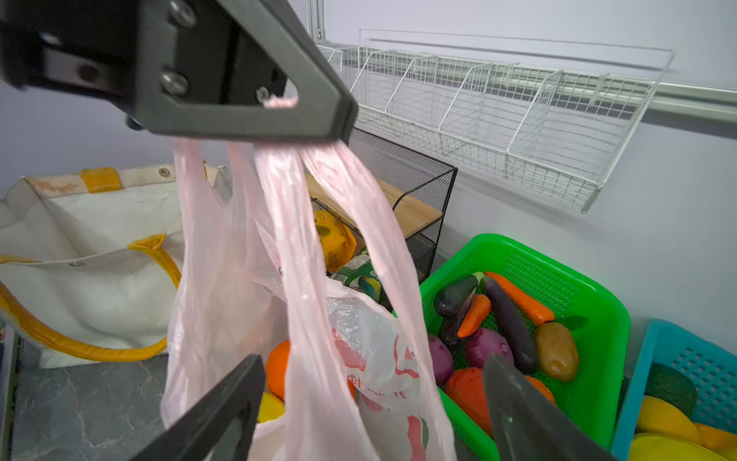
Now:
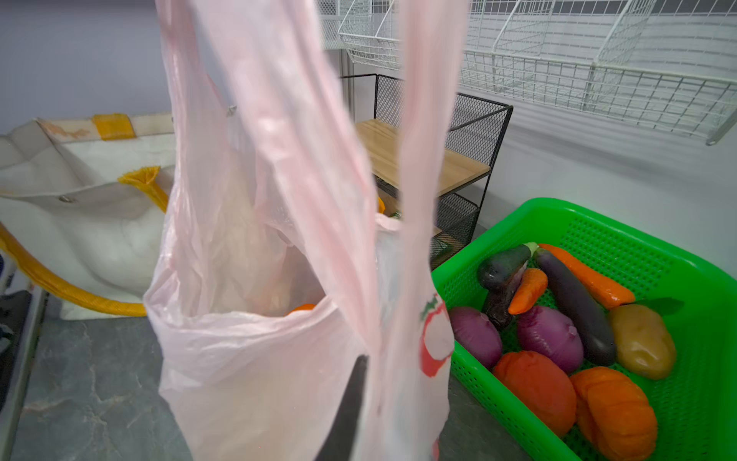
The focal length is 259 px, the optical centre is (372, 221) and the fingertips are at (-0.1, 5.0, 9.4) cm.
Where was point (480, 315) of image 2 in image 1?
[435, 340]
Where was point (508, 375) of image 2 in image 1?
[456, 389]
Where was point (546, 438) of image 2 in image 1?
[480, 437]
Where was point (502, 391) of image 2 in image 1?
[449, 403]
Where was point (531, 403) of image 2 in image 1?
[471, 410]
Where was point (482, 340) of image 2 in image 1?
[437, 362]
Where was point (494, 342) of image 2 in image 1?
[447, 362]
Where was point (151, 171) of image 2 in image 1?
[158, 238]
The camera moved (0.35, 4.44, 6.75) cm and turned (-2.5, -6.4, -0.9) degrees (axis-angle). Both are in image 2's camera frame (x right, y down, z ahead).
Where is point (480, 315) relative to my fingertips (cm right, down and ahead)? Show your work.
Match in image 1: (435, 340)
Lens distortion: small
With the camera's turn undone = (435, 340) rotated by (2.5, 6.4, 0.9) degrees = (463, 331)
Shift in x = 463 - 480 = -17 px
Pixels from centre = 463 - 372 = 91 px
Depth = (focal length * move right - pixels from centre * move ahead) / shift = (259 * 0.35 - 91 * 6.75) / (-17) = (90.65 - 614.25) / (-17) = -523.6 / (-17) = 30.8 cm
Right of the camera ≈ 12.9 cm
Down from the camera ≈ 10.5 cm
From the fingertips = (right, down, depth) - fingertips = (12.9, 10.5, 30.8) - (-0.1, 5.0, 9.4) = (13.0, 5.5, 21.4) cm
Between the fingers? no
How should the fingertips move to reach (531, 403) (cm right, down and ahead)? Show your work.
Match in image 1: (471, 410)
Lens distortion: small
With the camera's turn undone = (471, 410) rotated by (2.5, 6.4, 0.9) degrees = (499, 404)
Shift in x = 499 - 531 = -32 px
Pixels from centre = 499 - 372 = 127 px
Depth = (focal length * move right - pixels from centre * move ahead) / shift = (259 * 0.35 - 127 * 6.75) / (-32) = (90.65 - 857.25) / (-32) = -766.6 / (-32) = 24.0 cm
Right of the camera ≈ 14.8 cm
Down from the camera ≈ 15.9 cm
From the fingertips = (right, down, depth) - fingertips = (14.8, 15.9, 24.0) - (-0.1, 5.0, 9.4) = (14.9, 10.9, 14.6) cm
Between the fingers? no
